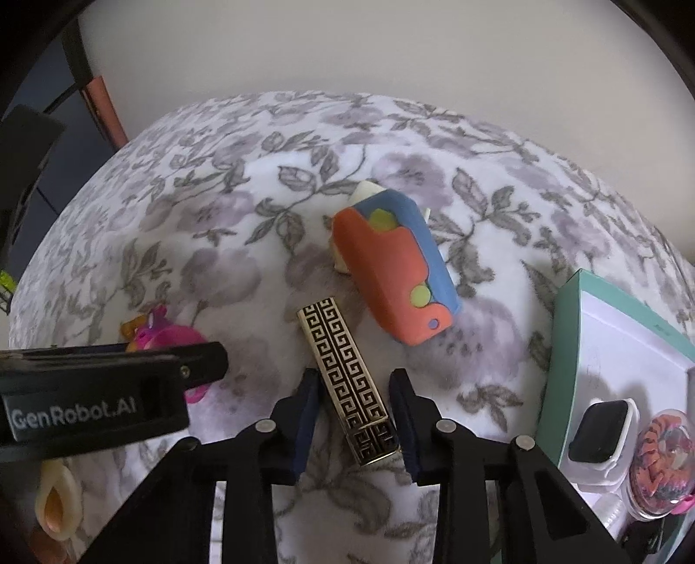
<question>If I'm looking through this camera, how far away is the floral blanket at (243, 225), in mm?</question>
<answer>Looks like 184 mm.</answer>
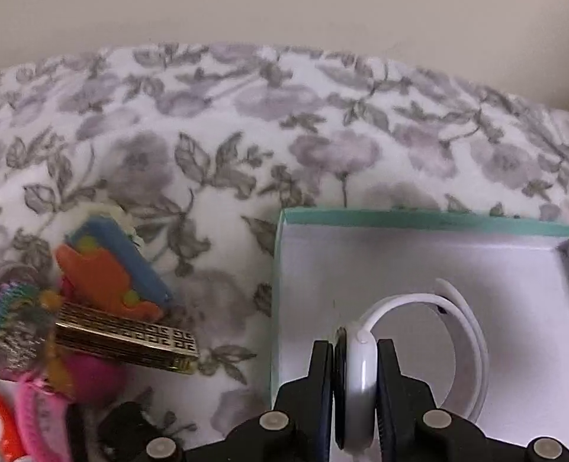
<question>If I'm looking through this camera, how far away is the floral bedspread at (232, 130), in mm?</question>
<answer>Looks like 291 mm.</answer>
